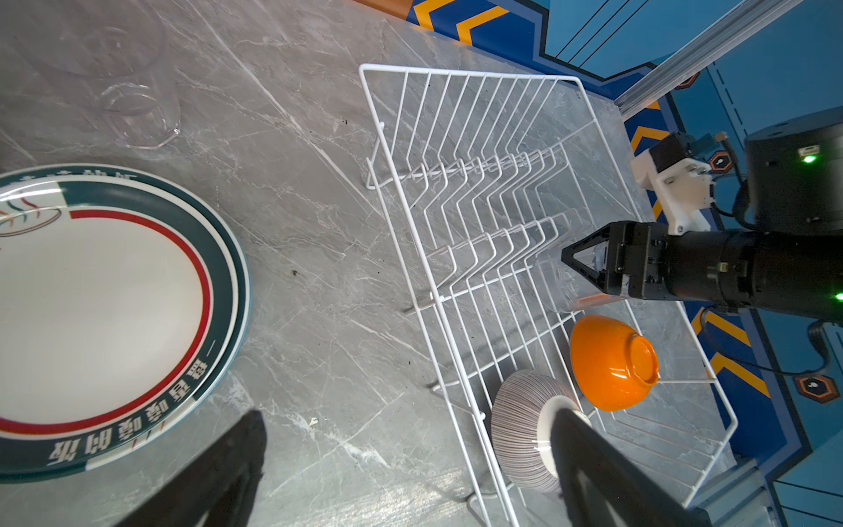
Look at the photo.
<question>would 4 inches of forward travel leave the gripper short of the orange bowl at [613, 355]
Return a boolean.</question>
<answer>True</answer>
<question>Is the orange bowl on the left or right of the gripper as seen in the photo? Tell me briefly.</question>
<answer>The orange bowl lies to the gripper's right.</answer>
